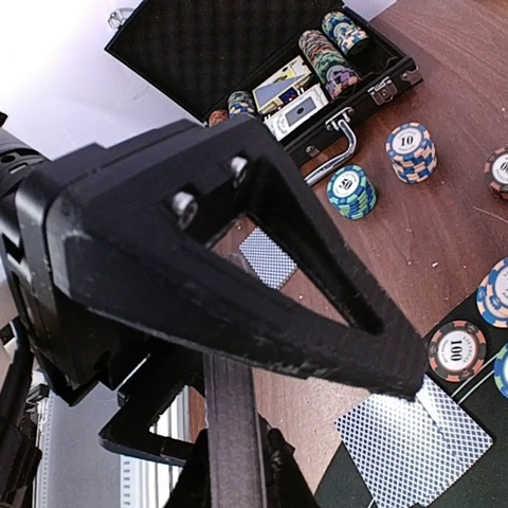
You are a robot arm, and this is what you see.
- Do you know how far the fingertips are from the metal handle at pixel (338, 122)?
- approximately 327 millimeters
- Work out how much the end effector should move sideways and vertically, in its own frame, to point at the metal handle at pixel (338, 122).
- right 101 millimeters, up 71 millimeters
